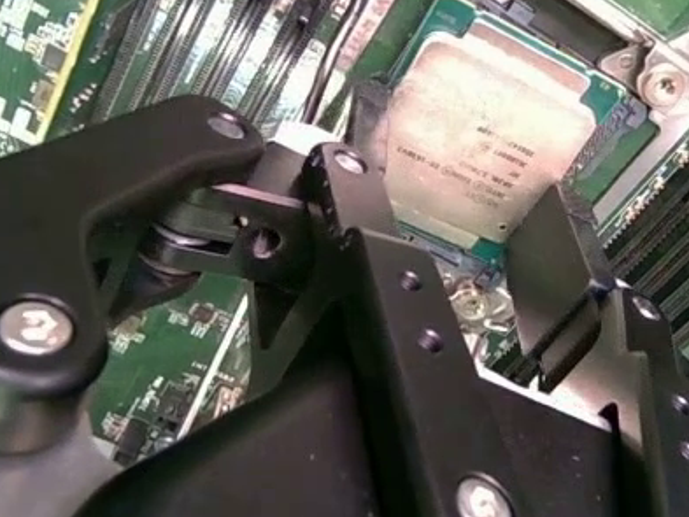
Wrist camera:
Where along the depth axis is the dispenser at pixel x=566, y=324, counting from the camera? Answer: Can't see any dispenser.
Could you estimate how far the point at x=549, y=35 is from the camera? Answer: About 13.7cm.
Where in the image can you see the cpu? Answer: x=470, y=139
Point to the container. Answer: Can't see any container.
Distance between the point at x=584, y=81 and the point at x=48, y=70 please Answer: About 11.5cm.
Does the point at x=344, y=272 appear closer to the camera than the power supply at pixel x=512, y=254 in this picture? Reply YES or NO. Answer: No power supply visible.
